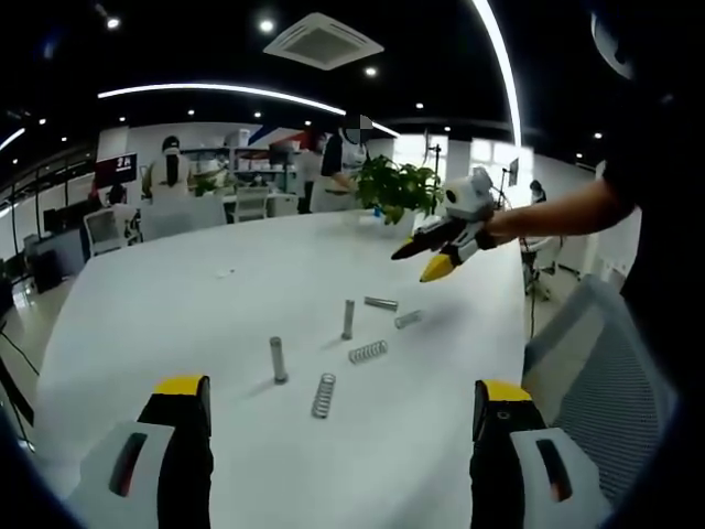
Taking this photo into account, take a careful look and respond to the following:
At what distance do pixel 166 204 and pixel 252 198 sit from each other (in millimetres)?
2023

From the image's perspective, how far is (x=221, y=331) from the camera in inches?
11.66

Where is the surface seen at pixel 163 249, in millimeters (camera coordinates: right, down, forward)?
(-664, -84, 637)

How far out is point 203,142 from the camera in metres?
3.50

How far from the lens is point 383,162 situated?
876 millimetres

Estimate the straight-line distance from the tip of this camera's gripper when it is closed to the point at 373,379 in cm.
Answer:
14.3

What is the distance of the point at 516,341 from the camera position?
0.30 m

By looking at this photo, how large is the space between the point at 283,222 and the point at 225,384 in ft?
3.26

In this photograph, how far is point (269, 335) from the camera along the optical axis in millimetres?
302

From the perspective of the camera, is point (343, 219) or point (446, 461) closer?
point (446, 461)

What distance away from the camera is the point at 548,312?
2.01 m

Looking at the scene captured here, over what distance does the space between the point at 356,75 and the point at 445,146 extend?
2.59 m

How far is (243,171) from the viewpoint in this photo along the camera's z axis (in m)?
4.04

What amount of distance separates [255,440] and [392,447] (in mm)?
122

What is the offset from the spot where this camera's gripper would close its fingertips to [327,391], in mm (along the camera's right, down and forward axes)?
(-25, 63, 101)

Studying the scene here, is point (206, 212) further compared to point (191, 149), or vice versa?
point (191, 149)

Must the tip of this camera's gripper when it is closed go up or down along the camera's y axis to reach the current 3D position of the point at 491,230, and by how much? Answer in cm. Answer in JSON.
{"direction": "up", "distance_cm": 12.2}

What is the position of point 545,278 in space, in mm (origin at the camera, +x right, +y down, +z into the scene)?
(3522, 91, 3071)

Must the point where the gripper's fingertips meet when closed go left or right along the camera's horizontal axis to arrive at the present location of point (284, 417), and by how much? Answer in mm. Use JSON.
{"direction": "left", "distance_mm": 65}

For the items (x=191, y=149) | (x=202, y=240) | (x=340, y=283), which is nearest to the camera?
(x=340, y=283)

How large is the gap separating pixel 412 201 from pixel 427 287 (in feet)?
1.62

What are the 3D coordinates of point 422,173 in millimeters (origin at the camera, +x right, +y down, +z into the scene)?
(293, -399, 841)

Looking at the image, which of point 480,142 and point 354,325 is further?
point 480,142

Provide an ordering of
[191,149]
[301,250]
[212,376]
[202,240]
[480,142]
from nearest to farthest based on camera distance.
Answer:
[212,376], [301,250], [202,240], [191,149], [480,142]

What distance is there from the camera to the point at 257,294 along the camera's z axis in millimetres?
406

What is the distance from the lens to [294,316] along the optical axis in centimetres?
35.2

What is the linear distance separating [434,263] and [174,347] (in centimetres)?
36.4
